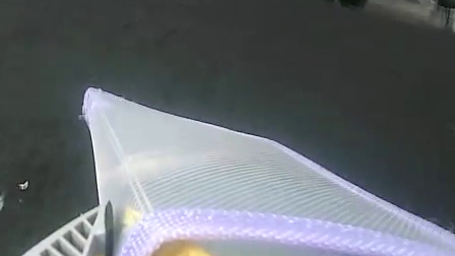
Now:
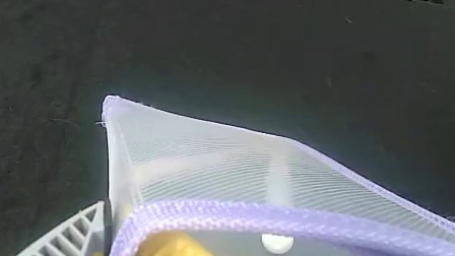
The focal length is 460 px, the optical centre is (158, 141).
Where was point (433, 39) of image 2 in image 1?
out of view
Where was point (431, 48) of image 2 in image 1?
out of view
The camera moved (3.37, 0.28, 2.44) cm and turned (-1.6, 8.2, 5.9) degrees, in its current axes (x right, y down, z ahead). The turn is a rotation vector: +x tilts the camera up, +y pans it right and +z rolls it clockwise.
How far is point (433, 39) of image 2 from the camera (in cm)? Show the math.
In image 1: out of view, so can't triangulate
Depth ≈ 36.1 cm
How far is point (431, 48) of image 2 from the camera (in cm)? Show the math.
In image 1: out of view, so can't triangulate
Depth ≈ 35.6 cm
